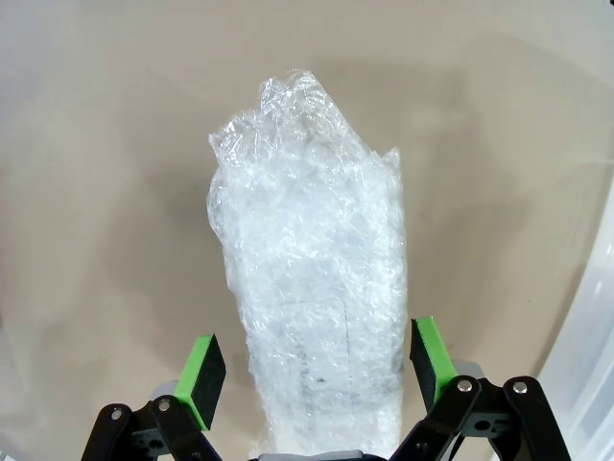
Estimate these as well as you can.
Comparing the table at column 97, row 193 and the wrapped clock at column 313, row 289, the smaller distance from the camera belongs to the wrapped clock.
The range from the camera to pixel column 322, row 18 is 15.1 cm.
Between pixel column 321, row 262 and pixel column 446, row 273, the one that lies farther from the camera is pixel column 446, row 273.
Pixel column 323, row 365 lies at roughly 11.2 cm from the camera.
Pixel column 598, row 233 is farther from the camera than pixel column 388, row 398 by 5.6 cm.
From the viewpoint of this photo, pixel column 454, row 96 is 16.1 cm away.
